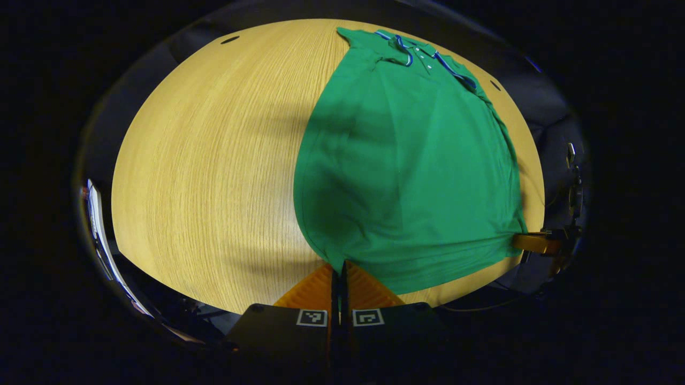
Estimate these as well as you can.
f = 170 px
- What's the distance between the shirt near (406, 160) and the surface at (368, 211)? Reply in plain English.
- In the real scene, the shirt near (406, 160) and the surface at (368, 211) are separated by 0.075 m, point to point.
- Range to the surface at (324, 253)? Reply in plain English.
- The surface at (324, 253) sits 0.158 m from the camera.
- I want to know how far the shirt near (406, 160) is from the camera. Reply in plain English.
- Along the camera's viewing axis, the shirt near (406, 160) is 0.171 m out.
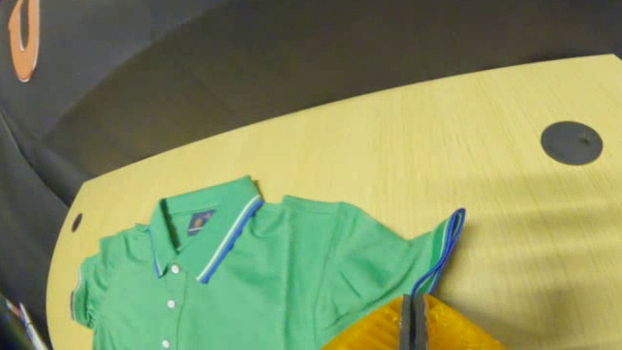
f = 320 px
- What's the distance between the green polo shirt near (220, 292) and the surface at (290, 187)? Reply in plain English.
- In the real scene, the green polo shirt near (220, 292) and the surface at (290, 187) are separated by 0.134 m, point to point.
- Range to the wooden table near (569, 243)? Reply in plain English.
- The wooden table near (569, 243) sits 0.146 m from the camera.
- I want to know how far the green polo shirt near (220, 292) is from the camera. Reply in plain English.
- Along the camera's viewing axis, the green polo shirt near (220, 292) is 0.253 m out.
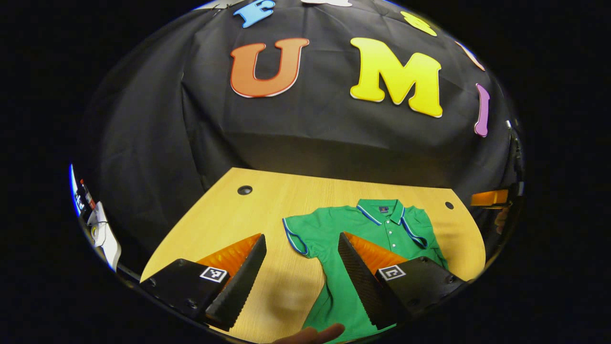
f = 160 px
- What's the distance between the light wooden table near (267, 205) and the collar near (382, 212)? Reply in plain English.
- In the real scene, the light wooden table near (267, 205) and the collar near (382, 212) are separated by 0.341 m, point to point.
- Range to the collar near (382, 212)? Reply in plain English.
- The collar near (382, 212) sits 0.403 m from the camera.
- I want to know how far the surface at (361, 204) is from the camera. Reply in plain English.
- Along the camera's viewing axis, the surface at (361, 204) is 0.431 m out.
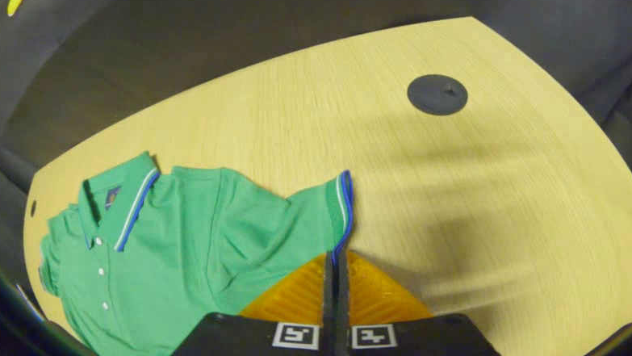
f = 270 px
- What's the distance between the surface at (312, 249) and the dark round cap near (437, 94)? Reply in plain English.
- In the real scene, the surface at (312, 249) and the dark round cap near (437, 94) are separated by 0.184 m, point to point.
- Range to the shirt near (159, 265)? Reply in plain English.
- The shirt near (159, 265) sits 0.185 m from the camera.
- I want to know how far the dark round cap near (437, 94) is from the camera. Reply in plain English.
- Along the camera's viewing axis, the dark round cap near (437, 94) is 0.205 m out.
